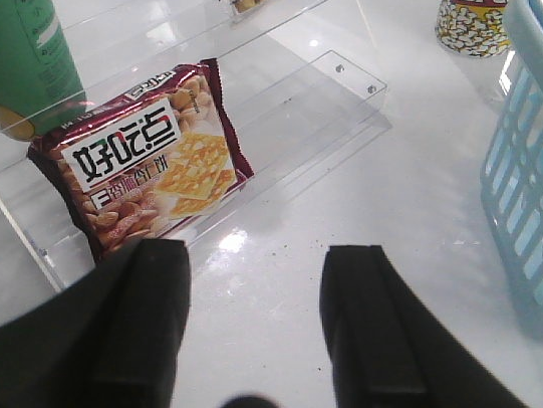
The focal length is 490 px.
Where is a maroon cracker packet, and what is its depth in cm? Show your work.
Pixel: (150, 161)
Endpoints: (66, 202), (229, 121)
Size in the image = √((229 − 66)² + (202 − 121)²) = 182 px
Actual size ≈ 13.7 cm
Depth = focal length × actual size / size in the image = 490 × 13.7 / 182 = 36.9 cm
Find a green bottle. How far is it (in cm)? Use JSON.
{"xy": [0, 25], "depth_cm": 28.4}
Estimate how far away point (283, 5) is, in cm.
44.1
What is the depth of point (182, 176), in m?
0.379
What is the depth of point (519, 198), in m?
0.364
